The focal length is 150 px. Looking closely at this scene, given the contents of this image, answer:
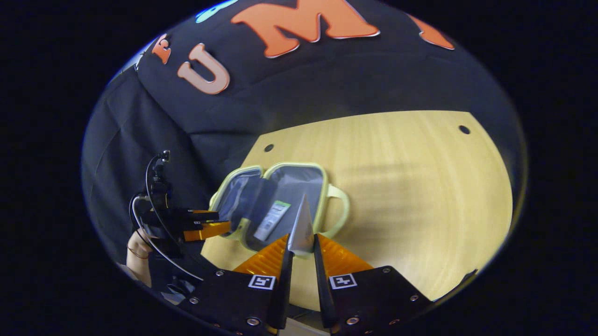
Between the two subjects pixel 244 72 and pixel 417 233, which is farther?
pixel 244 72

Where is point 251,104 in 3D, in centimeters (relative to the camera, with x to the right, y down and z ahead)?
(-21.3, -34.1, 58.3)

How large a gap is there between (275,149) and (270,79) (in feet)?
1.16

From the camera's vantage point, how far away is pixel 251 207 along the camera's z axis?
41.1 centimetres

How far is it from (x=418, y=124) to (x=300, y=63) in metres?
0.49

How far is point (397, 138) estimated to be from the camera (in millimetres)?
421

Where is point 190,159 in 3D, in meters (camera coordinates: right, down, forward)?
(-0.714, -0.093, 0.794)

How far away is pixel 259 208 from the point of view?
432 mm

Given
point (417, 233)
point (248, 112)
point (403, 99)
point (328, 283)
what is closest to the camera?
point (328, 283)

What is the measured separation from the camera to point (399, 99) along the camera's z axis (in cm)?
41.0

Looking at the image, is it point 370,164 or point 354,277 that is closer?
point 354,277

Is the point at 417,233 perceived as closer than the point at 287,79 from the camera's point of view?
Yes

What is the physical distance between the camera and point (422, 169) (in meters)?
0.32

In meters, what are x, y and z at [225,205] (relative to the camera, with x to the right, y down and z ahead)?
(-0.284, 0.145, 0.518)

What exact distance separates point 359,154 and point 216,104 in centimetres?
68.6

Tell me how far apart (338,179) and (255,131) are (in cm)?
56.5

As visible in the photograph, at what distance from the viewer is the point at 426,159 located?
330 mm

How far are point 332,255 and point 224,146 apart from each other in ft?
2.99

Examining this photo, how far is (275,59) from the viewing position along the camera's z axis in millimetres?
359

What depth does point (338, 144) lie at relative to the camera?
52.4 cm

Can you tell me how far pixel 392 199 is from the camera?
32.8 centimetres

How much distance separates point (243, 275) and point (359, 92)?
0.60 metres

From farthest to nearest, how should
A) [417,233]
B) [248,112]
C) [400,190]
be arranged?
[248,112] > [400,190] > [417,233]
